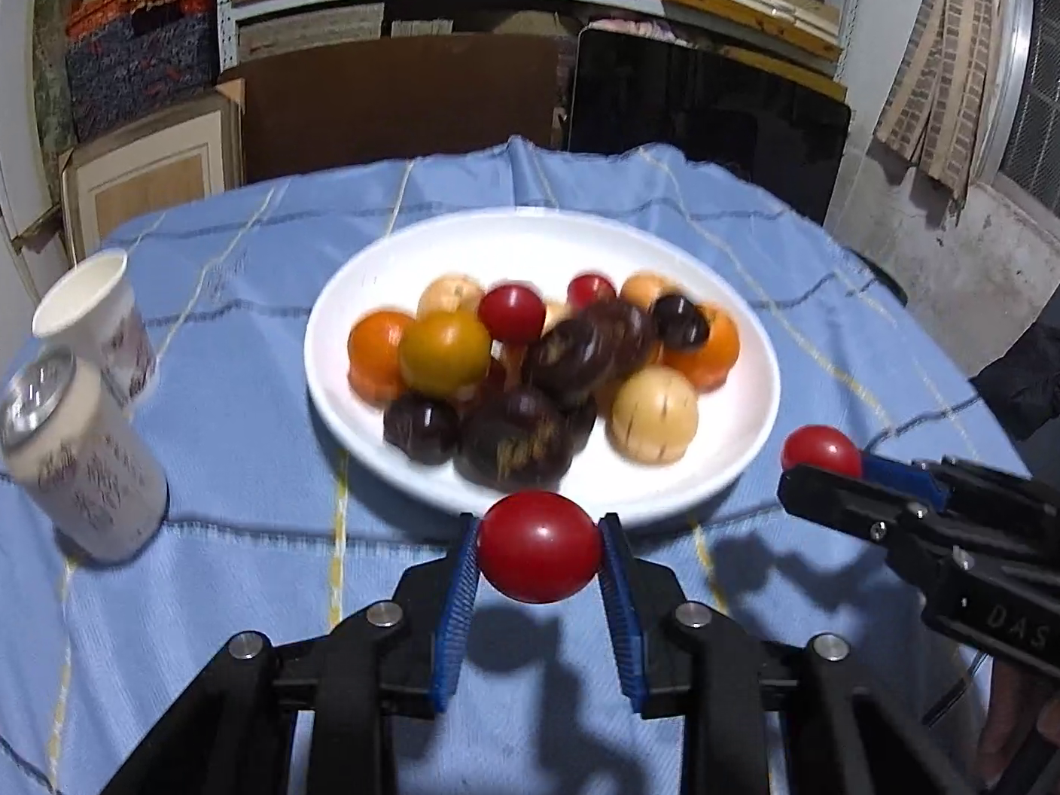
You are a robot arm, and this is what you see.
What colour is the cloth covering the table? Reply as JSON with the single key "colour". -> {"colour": "blue"}
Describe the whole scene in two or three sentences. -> A white plate piled with red, orange, pale yellow and dark purple fruit-like items sits on a blue tablecloth, with a drink can and a paper cup to its left. In the foreground a black gripper with blue pads holds a round red item, and another gripper at the right also has a red item. Boards, a frame and shelves stand behind the table.
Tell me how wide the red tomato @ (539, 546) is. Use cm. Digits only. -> 3.0
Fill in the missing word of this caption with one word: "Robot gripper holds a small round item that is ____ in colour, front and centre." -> Red
